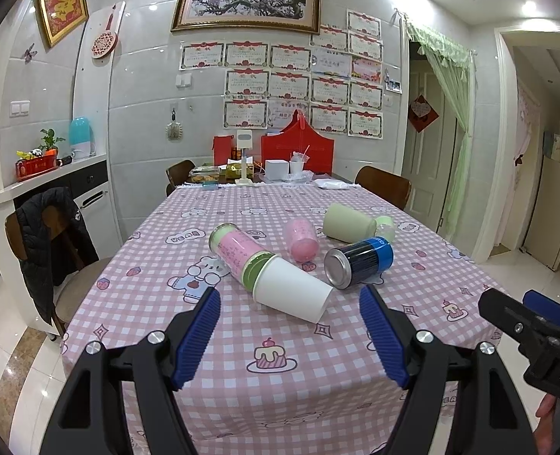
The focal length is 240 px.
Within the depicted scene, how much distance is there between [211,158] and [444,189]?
2.220m

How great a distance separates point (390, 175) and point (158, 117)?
1420 millimetres

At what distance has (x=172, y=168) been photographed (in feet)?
3.210

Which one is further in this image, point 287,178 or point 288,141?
point 288,141

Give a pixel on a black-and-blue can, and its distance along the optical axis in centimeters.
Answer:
[357, 261], 34.0 centimeters

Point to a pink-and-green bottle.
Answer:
(240,253)

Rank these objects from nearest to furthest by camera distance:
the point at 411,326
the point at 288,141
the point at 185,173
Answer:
1. the point at 411,326
2. the point at 185,173
3. the point at 288,141

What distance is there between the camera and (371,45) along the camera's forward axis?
1.235 meters

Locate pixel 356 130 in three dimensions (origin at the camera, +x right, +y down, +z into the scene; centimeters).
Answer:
(53.0, -67.5, 149.1)

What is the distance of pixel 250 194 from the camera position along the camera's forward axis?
33.47 inches

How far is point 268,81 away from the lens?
1283 millimetres

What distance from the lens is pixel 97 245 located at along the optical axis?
1172 millimetres

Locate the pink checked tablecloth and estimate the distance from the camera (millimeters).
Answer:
[287, 385], 206 millimeters

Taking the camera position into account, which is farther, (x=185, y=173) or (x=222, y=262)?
(x=185, y=173)

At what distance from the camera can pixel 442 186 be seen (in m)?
2.015

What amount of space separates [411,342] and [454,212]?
255.3 centimetres

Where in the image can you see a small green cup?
[385, 227]

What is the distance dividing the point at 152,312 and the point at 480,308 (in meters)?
0.367

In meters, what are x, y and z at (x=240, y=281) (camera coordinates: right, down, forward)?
(-0.058, 0.078, 0.333)

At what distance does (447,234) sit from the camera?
2.062 metres

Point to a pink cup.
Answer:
(301,239)

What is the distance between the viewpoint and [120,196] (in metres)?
1.393

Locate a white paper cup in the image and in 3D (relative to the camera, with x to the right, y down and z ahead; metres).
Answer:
[291, 288], at (0.014, 0.075, 0.283)
